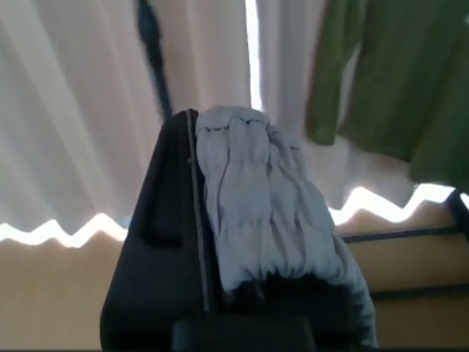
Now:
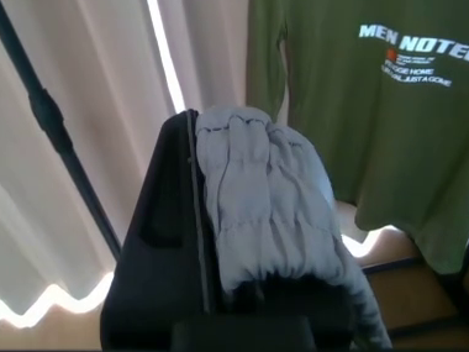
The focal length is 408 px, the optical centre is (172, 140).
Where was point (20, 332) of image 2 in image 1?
[67, 252]
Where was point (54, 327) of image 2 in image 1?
[98, 252]
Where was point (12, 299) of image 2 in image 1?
[66, 219]
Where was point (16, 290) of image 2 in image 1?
[70, 211]
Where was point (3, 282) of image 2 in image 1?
[60, 202]
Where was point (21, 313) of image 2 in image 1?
[71, 233]
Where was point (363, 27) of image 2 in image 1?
out of view
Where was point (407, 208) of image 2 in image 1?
[465, 163]
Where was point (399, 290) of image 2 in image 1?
[433, 255]
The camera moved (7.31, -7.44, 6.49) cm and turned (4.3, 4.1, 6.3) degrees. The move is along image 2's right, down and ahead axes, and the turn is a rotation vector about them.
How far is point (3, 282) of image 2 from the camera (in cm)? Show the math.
Same point in image 1: (60, 202)
Lens distortion: small
Without the rotation = (60, 202) rotated by (-4.3, -4.1, -6.3) degrees = (35, 250)
Parallax in x = 35 - 3 = 32 px
Pixels from centre = 35 - 172 = -137 px
Depth = (focal length · move right - pixels from centre · move ahead) / parallax = (408 · 7.31 - (-137) · 6.49) / 32 = (2982.48 - (-889.13)) / 32 = 3871.61 / 32 = 121.0 cm
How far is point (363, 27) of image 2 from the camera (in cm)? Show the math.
Same point in image 1: out of view, so can't triangulate
Depth by eye ≈ 56.0 cm
